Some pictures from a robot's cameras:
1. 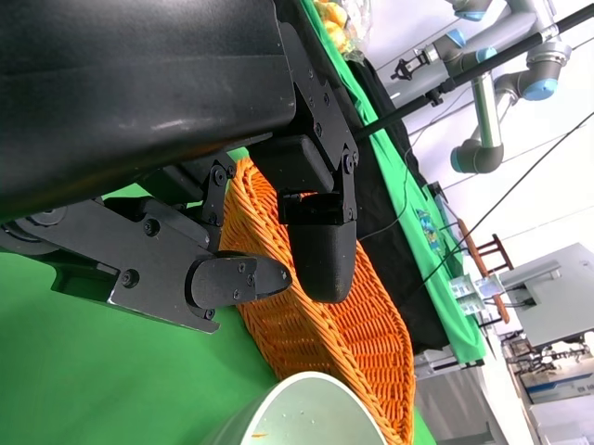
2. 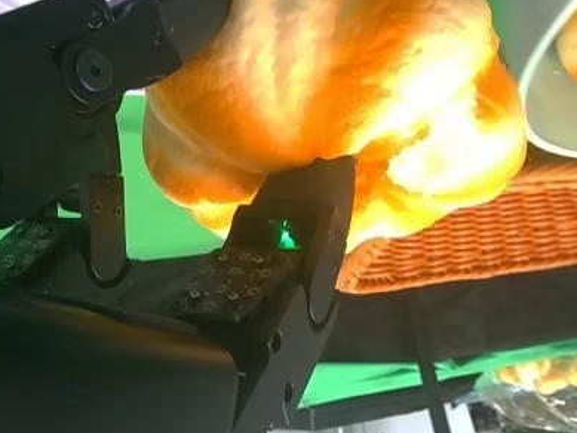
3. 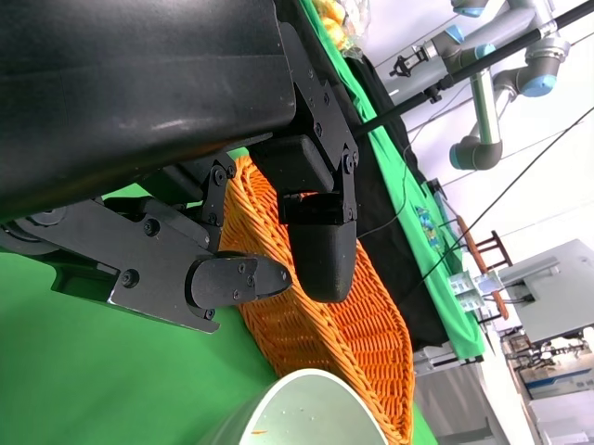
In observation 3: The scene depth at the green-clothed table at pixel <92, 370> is 20.9 cm.
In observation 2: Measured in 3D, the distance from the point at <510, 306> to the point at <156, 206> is 76.8 cm.
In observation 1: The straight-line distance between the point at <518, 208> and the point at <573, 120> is 47.5 cm.
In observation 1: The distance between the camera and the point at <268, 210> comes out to 43.5 cm.
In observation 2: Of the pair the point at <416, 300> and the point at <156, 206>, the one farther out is the point at <416, 300>.
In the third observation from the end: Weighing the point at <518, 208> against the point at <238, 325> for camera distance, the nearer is the point at <238, 325>.
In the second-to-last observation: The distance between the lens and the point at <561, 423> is 103.1 cm.
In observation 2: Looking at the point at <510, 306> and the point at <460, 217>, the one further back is the point at <510, 306>.
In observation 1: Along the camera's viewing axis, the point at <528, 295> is 136.8 cm out.
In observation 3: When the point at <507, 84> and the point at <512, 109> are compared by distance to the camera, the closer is the point at <507, 84>.
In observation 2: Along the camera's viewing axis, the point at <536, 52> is 17.1 cm out.
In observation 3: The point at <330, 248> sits 13.6 cm from the camera.
